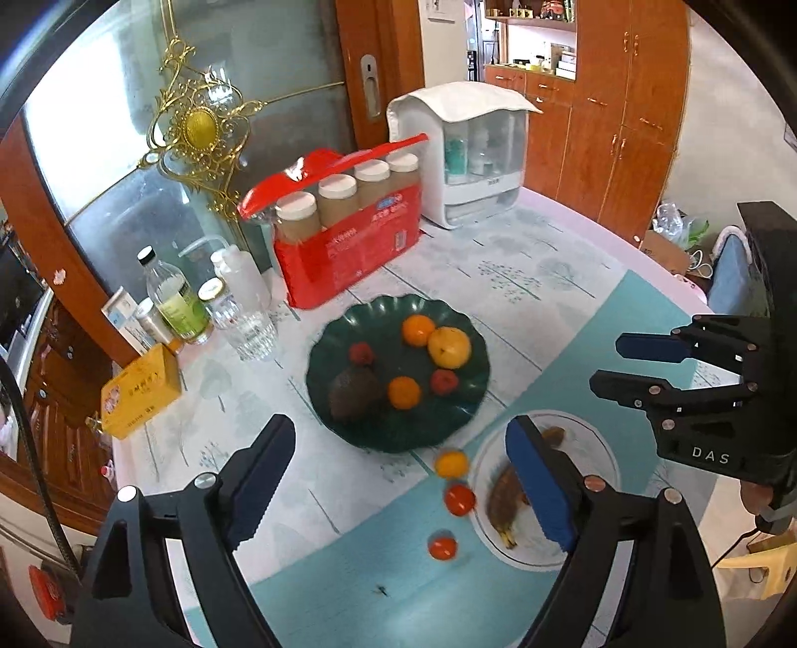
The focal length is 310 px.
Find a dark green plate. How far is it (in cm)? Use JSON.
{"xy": [388, 430], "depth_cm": 35.3}
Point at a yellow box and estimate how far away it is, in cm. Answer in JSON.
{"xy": [148, 383], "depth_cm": 37.6}
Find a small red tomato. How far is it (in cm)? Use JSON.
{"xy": [461, 500], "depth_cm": 28.2}
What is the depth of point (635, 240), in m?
1.454
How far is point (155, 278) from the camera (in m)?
0.373
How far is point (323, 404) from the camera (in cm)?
36.8
